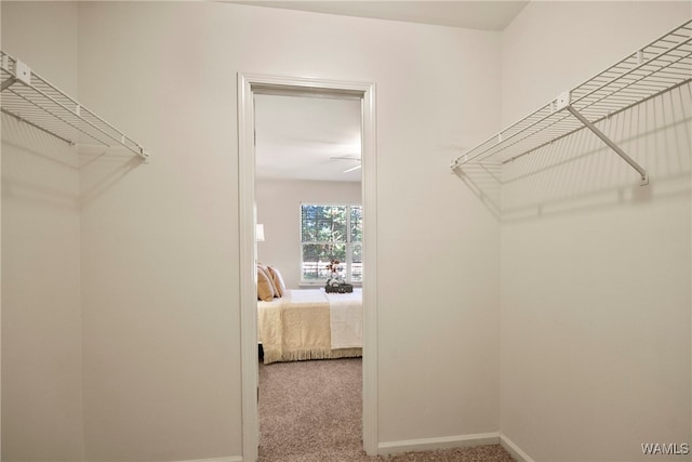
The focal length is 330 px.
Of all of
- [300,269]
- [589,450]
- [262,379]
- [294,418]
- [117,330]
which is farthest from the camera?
[300,269]

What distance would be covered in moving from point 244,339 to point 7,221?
1.09 meters

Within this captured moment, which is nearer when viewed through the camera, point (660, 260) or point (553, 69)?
point (660, 260)

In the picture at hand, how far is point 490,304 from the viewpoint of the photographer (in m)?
1.99

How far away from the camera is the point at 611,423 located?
130 centimetres

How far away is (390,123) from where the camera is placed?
1.89m

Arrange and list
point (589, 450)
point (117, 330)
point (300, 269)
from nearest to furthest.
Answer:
point (589, 450)
point (117, 330)
point (300, 269)

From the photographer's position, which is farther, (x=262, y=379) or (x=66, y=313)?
(x=262, y=379)

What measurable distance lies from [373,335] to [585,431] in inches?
39.8

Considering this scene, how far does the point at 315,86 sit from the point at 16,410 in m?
1.91

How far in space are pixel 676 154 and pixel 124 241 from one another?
2.30 metres

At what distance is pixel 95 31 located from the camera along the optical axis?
1657 millimetres

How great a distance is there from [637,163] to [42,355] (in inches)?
95.8

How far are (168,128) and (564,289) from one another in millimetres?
2090

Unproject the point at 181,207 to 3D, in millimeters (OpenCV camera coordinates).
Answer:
(-858, -124, 1729)

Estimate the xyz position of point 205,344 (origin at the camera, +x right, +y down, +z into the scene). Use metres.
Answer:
(-0.74, 0.60, 1.76)

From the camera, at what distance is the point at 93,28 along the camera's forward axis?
5.44 ft

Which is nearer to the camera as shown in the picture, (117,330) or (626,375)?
(626,375)

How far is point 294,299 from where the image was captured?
3836 millimetres

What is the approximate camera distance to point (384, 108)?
6.18ft

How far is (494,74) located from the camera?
1.98m

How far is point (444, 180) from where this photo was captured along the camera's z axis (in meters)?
1.94

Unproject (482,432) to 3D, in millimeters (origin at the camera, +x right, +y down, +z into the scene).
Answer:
(815, 1198, 1979)
